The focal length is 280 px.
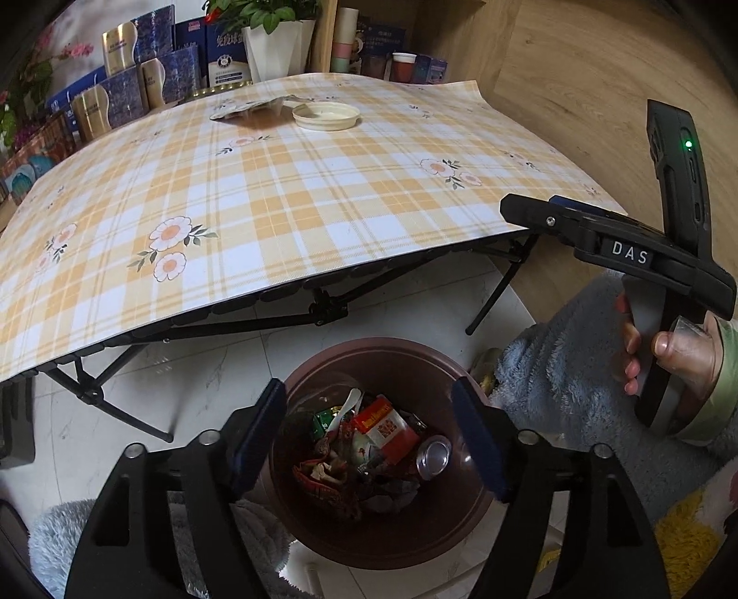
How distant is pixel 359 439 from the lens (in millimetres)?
384

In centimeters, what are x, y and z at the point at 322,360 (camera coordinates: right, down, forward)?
(-4.9, 6.0, 30.7)

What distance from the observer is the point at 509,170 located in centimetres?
31.8

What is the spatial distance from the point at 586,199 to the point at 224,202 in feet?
1.676

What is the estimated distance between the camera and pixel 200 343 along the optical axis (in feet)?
2.068

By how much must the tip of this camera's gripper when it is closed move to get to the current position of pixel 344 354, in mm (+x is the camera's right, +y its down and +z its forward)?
(-25, 20, 188)

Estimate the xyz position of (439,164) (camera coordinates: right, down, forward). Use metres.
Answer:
(0.081, -0.158, 0.282)

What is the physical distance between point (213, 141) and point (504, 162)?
1.280 ft

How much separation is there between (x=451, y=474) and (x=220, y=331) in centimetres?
34.8

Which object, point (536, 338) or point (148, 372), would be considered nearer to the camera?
point (536, 338)

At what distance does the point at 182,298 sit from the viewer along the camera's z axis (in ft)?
0.484

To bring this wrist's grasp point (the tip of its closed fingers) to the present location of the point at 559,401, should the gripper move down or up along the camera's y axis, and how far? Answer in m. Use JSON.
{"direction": "down", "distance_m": 0.071}

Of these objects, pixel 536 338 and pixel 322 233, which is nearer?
pixel 322 233

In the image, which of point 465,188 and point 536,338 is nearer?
point 465,188

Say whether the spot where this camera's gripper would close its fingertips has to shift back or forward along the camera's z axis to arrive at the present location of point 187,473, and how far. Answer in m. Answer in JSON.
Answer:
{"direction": "back", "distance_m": 0.078}

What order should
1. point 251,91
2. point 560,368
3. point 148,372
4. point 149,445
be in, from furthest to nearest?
point 148,372, point 149,445, point 251,91, point 560,368

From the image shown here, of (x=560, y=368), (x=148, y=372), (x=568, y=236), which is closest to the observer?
(x=568, y=236)

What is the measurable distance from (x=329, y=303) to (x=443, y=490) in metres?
0.303

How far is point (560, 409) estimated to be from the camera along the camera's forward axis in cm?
24.8

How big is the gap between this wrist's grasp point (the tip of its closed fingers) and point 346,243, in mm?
98

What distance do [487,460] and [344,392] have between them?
0.352m

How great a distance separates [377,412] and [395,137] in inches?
14.43

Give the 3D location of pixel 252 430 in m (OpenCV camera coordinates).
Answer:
(-0.034, 0.037, 0.074)

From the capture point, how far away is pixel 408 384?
378mm

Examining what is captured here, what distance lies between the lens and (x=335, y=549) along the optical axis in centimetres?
19.7

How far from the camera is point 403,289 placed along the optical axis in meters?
0.810

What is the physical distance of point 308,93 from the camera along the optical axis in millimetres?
413
